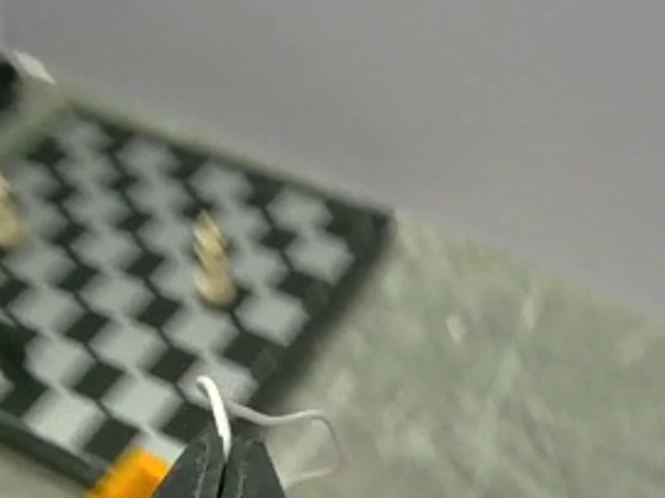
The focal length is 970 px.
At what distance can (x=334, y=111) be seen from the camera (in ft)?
2.580

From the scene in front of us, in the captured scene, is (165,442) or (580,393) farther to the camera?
(580,393)

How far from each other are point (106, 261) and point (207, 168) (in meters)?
0.143

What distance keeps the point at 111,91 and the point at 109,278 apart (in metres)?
0.256

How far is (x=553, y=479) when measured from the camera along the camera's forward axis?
63.1cm

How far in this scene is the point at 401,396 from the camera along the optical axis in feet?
2.235

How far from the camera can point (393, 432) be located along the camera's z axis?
65.7 centimetres

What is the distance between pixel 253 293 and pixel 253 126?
0.180m

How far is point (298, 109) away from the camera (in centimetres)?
80.7

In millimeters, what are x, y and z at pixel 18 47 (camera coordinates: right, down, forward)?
(-314, -200, 965)

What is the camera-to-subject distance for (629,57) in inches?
24.90

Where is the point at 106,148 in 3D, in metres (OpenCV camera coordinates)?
(-0.205, -0.090, 0.873)

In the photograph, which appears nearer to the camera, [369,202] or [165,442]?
[165,442]

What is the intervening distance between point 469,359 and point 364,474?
134 mm

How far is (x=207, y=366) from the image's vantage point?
0.669 m

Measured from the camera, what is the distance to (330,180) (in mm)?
830

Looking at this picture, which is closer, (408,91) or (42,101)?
(408,91)
